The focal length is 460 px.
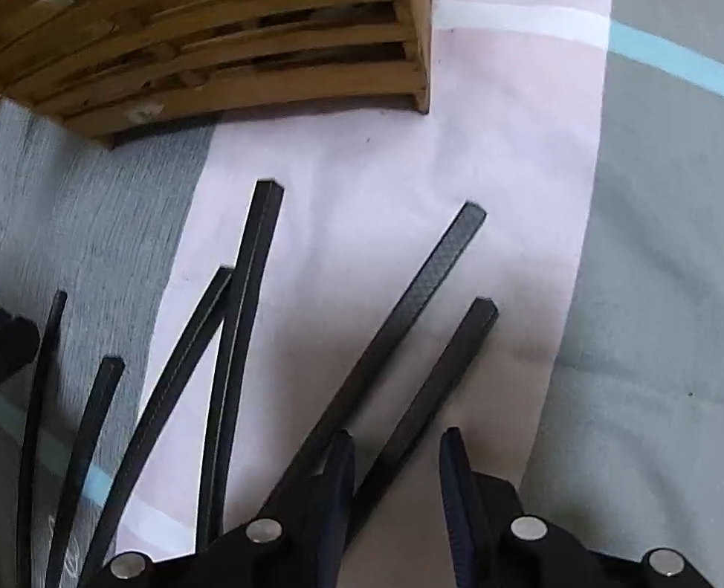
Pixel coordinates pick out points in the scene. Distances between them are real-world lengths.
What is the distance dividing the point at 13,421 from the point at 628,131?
0.271 metres

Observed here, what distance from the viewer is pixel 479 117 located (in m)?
0.133

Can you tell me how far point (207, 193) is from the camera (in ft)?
0.503

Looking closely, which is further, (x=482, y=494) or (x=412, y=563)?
(x=412, y=563)

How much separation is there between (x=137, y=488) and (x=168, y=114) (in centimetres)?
13.4

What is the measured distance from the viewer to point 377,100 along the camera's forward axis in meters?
0.144

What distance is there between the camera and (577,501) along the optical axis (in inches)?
4.25

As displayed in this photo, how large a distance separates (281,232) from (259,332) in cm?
3.2

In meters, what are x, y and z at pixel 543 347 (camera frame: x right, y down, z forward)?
(0.050, 0.014, 0.118)

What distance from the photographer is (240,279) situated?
142 mm

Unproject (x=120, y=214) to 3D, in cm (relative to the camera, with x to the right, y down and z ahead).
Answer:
(-9.6, -3.2, 16.1)

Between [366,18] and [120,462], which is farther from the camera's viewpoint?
[120,462]

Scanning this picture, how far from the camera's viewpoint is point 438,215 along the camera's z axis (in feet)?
0.433

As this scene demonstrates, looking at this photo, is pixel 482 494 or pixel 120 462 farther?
pixel 120 462

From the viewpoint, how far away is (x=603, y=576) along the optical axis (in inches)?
2.50

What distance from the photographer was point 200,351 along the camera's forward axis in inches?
5.64

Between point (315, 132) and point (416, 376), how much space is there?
86 mm

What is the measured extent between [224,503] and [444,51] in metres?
0.168

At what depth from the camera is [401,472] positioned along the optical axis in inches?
4.80

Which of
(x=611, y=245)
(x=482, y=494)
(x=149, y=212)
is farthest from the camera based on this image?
(x=149, y=212)

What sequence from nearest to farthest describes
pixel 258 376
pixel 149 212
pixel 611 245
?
pixel 611 245, pixel 258 376, pixel 149 212

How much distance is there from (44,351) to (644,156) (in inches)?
9.26

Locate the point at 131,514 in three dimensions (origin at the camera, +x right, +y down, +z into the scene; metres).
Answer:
(-0.087, 0.079, 0.140)
